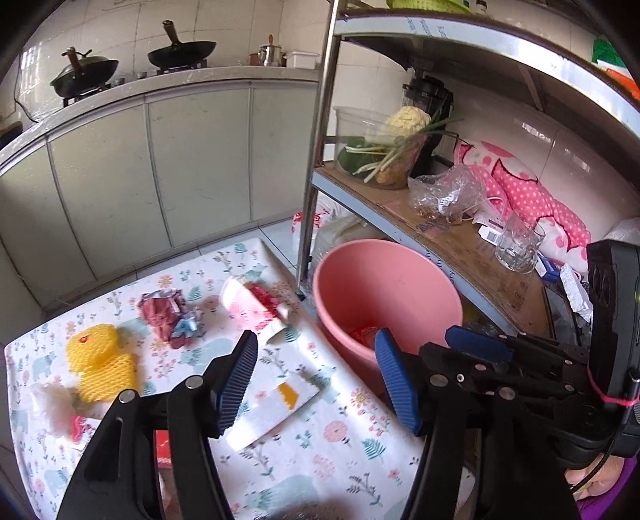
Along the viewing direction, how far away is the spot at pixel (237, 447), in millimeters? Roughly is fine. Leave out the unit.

177

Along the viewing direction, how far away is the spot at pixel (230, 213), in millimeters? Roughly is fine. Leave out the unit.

1041

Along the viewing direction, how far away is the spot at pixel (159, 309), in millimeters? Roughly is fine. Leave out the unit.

224

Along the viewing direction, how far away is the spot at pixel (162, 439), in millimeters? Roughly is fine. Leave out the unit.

150

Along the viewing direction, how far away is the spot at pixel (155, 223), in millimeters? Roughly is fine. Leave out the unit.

824

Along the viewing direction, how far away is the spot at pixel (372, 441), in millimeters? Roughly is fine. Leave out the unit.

191

